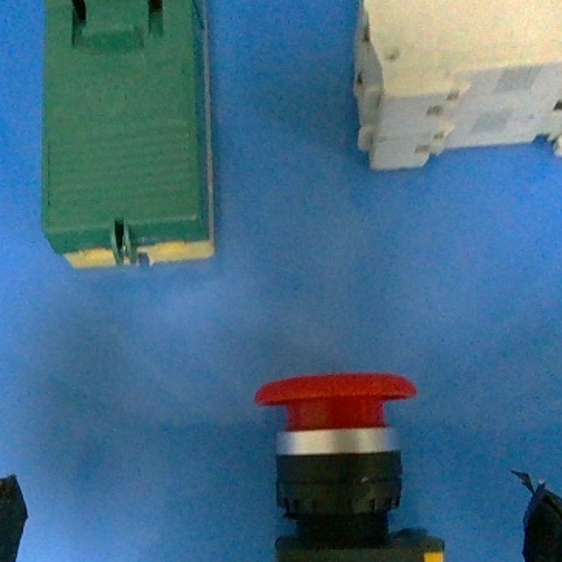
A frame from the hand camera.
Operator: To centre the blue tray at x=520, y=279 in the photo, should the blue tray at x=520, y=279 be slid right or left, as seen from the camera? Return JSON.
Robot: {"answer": "left"}
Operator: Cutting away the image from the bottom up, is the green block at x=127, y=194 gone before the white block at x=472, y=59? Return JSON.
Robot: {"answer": "yes"}
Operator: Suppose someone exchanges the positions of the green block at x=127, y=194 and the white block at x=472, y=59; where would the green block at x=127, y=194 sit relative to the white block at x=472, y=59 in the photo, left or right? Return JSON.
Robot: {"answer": "right"}
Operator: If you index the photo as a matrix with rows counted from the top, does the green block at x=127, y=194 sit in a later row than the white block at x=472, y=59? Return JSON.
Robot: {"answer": "yes"}
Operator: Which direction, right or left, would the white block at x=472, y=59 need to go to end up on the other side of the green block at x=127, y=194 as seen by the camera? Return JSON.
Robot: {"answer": "left"}
